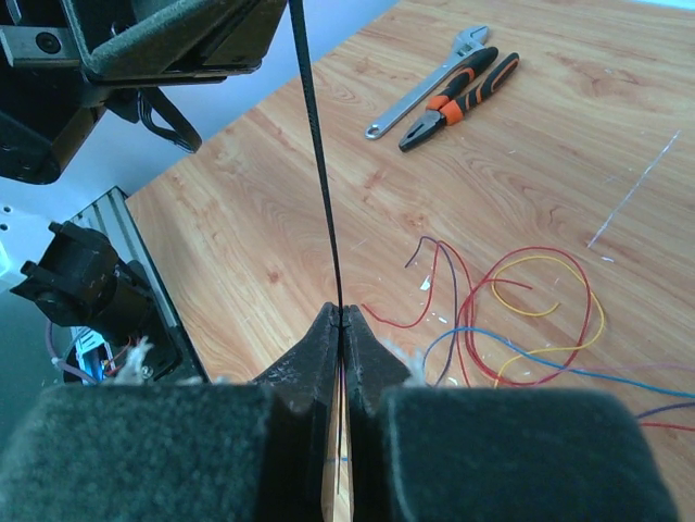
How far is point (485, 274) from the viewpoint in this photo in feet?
1.300

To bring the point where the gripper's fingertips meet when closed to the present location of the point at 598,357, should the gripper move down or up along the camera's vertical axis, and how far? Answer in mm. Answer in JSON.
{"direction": "down", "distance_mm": 57}

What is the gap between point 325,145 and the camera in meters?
0.592

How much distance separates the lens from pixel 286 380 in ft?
0.269

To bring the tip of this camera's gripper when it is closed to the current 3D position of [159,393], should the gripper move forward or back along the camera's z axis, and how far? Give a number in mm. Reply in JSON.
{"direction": "back", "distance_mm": 115}

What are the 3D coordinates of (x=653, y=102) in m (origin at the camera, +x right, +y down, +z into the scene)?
(0.330, -0.166, 0.446)

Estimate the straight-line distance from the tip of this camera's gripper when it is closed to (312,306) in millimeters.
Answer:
295

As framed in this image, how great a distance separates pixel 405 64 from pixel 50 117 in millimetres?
535

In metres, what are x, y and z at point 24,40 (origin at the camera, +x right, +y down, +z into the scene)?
(-0.090, -0.061, 0.118)

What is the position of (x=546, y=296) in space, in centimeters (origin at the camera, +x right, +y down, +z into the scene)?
(17.6, 3.3, 36.5)

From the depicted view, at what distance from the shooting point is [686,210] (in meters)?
0.368

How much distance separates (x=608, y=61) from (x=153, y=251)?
63.0 cm

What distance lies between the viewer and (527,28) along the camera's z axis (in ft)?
1.942

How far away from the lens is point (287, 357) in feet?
0.319

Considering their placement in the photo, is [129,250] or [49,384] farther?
[129,250]

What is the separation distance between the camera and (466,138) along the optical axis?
507mm

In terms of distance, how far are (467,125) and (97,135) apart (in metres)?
0.563

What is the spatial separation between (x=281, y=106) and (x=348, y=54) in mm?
148

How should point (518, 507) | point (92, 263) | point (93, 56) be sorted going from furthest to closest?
point (92, 263) > point (93, 56) > point (518, 507)

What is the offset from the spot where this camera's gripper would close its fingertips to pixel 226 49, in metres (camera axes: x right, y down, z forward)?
(-0.029, -0.083, -0.022)

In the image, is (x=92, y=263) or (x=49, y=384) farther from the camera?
(x=49, y=384)

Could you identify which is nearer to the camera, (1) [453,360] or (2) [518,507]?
(2) [518,507]

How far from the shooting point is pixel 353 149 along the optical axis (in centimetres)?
56.4

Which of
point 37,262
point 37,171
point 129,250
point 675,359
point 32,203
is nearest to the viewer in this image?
point 37,171

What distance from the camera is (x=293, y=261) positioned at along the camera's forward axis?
1.591 ft

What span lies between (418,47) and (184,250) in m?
0.468

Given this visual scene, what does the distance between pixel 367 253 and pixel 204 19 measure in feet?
1.188
